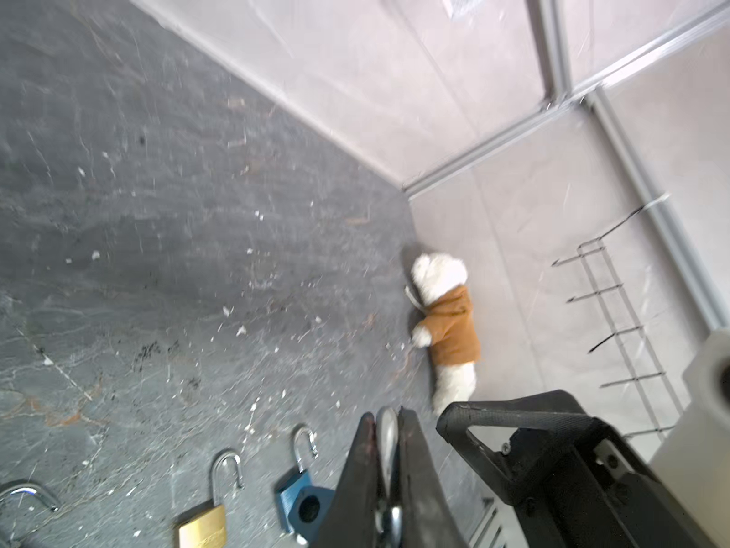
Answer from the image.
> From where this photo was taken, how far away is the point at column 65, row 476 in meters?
0.220 m.
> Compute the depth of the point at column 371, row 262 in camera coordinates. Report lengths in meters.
0.577 m.
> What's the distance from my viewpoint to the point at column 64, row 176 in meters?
0.264 m.
